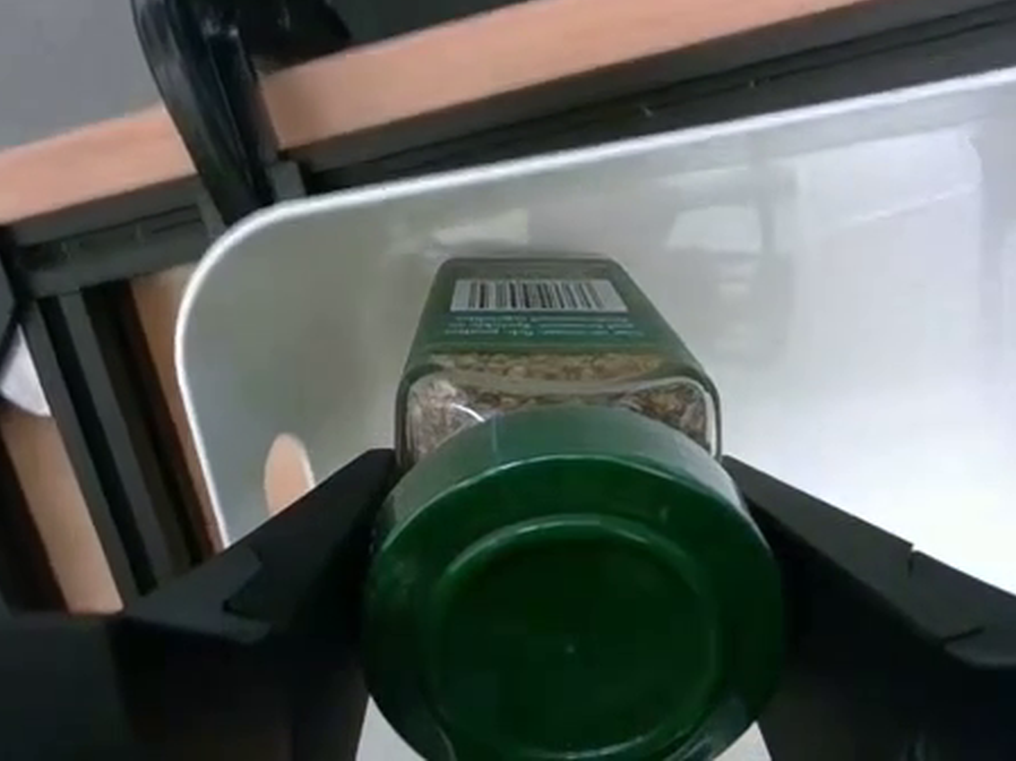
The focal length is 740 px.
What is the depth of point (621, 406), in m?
0.088
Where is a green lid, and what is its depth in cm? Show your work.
Position in the image: (573, 592)
Edge pixels: (369, 583), (777, 583)
Size in the image = 777 - 369 = 408 px
Physical size ≈ 4.0 cm
Depth = focal length · physical size / size in the image = 740 · 4.0 / 408 = 7.3 cm
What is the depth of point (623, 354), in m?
0.096
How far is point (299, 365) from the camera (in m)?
0.155
